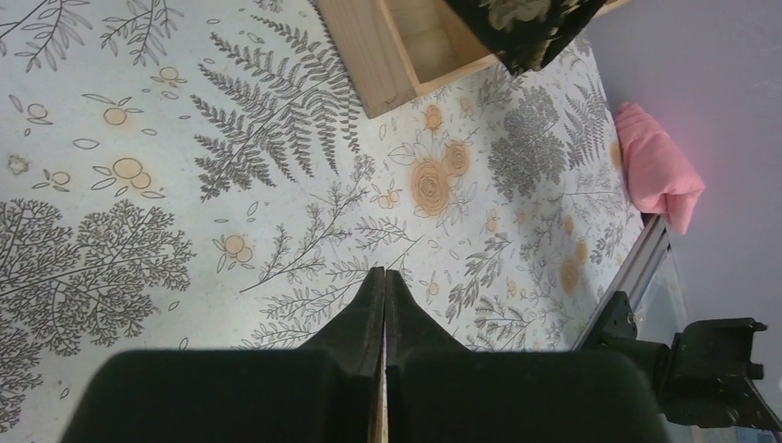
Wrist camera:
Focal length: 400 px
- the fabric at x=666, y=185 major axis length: 18.1 cm
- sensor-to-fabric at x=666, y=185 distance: 50.6 cm
